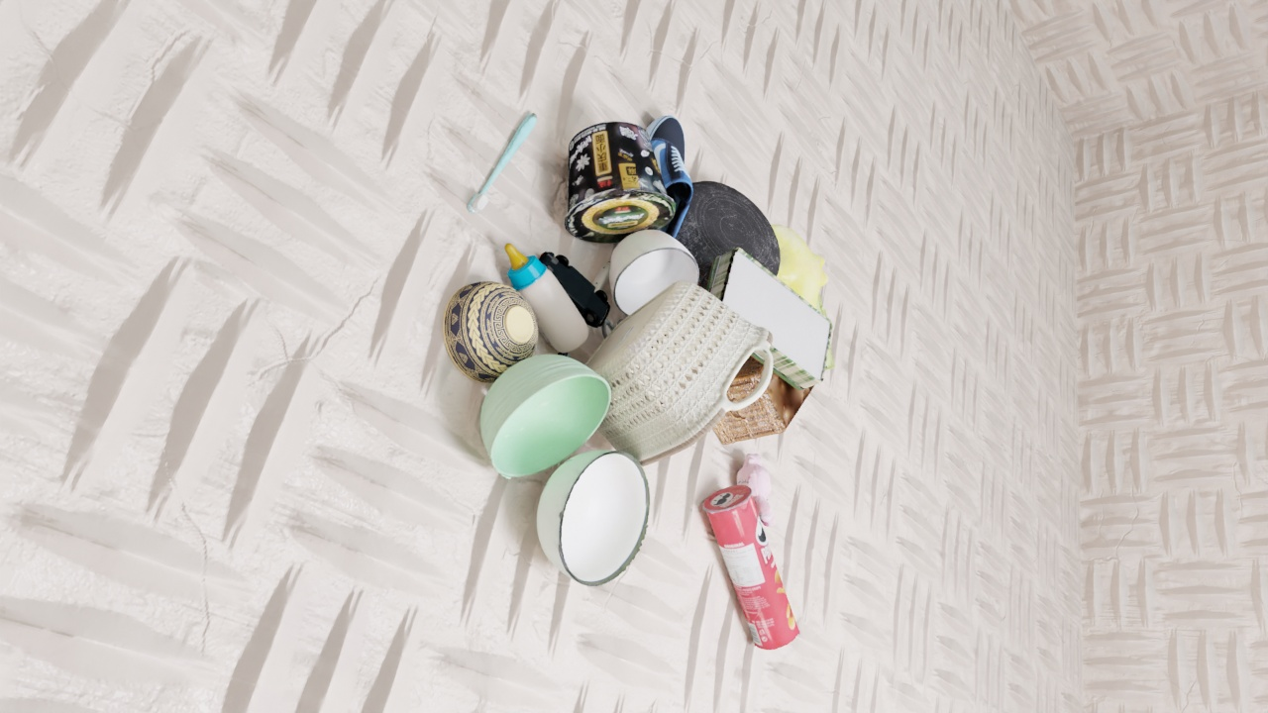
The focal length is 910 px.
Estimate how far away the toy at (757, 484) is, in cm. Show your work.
Edges: (745, 455), (772, 525)
Physical size ≈ 10.9 cm
Size in the image = sqrt((772 - 745)^2 + (525 - 455)^2) = 75 px
Depth = focal length * physical size / size in the image = 910 * 10.9 / 75 = 132.3 cm
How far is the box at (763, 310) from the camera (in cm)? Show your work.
Edges: (714, 260), (824, 371)
Physical size ≈ 21.3 cm
Size in the image = sqrt((824 - 714)^2 + (371 - 260)^2) = 156 px
Depth = focal length * physical size / size in the image = 910 * 21.3 / 156 = 124.2 cm
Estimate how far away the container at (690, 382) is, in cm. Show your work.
Edges: (605, 438), (762, 328)
Physical size ≈ 22.4 cm
Size in the image = sqrt((762 - 605)^2 + (438 - 328)^2) = 192 px
Depth = focal length * physical size / size in the image = 910 * 22.4 / 192 = 106.2 cm
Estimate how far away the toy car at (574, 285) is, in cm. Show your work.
Edges: (547, 251), (602, 326)
Physical size ≈ 11.3 cm
Size in the image = sqrt((602 - 547)^2 + (326 - 251)^2) = 93 px
Depth = focal length * physical size / size in the image = 910 * 11.3 / 93 = 110.6 cm
